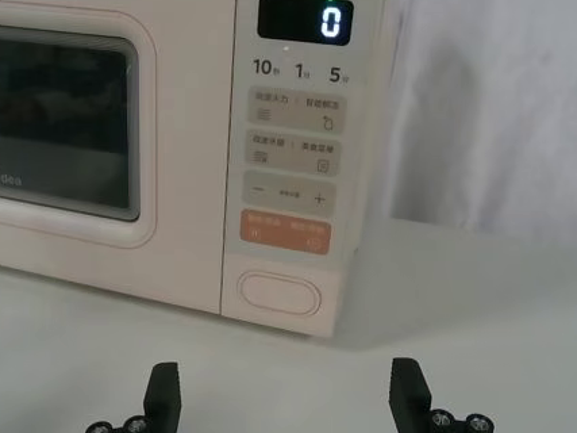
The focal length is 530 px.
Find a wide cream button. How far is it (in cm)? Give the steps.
Location: (270, 291)
Opposite edges: (237, 285), (320, 300)
Apparent size = sqrt((320 - 237)^2 + (300 - 285)^2) = 84 px
Actual size ≈ 5.6 cm
Depth = focal length * actual size / apparent size = 530 * 5.6 / 84 = 35.3 cm
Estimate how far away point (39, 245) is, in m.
0.398
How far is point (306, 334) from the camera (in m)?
0.388
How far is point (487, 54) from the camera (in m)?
0.583
